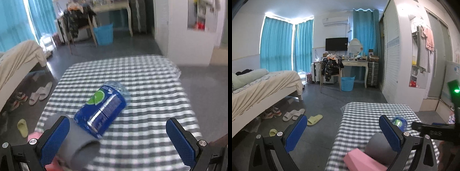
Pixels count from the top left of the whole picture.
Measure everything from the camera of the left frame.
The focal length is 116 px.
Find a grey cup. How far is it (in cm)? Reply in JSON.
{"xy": [79, 147], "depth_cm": 13.7}
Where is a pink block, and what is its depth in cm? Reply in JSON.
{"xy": [53, 168], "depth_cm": 12.8}
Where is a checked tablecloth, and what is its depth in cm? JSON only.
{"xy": [137, 145], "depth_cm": 19.0}
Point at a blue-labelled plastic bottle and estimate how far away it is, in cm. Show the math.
Pixel: (103, 108)
Endpoints: (90, 97), (115, 117)
Apparent size = √((115 − 90)² + (117 − 97)²) = 32 px
True size ≈ 5.9 cm
Depth = focal length × true size ÷ apparent size = 116 × 5.9 ÷ 32 = 21.4 cm
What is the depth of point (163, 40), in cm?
125.2
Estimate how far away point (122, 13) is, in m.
2.090
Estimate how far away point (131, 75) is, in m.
0.345
